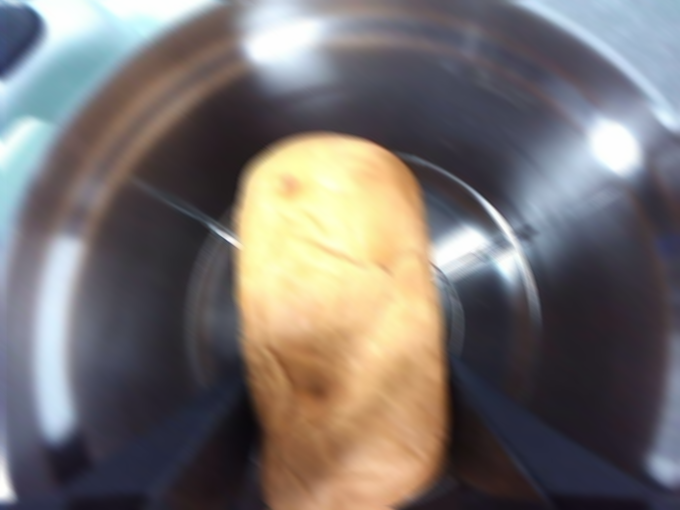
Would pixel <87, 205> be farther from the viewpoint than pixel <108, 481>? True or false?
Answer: true
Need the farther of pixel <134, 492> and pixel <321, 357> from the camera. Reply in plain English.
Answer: I'd go with pixel <321, 357>.
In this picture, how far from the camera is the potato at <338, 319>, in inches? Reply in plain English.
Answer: Roughly 3.7 inches from the viewpoint.
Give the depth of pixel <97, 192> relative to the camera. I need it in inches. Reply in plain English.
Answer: I'd estimate 4.6 inches.
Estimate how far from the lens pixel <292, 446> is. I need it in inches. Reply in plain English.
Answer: Roughly 3.7 inches.
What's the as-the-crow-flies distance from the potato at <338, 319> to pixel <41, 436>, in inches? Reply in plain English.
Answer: They're about 2.7 inches apart.
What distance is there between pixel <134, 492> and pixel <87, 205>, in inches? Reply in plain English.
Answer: 2.8 inches or so.
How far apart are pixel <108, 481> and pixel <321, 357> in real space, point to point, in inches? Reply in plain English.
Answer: 1.6 inches or so.
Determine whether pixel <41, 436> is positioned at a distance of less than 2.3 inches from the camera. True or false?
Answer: false
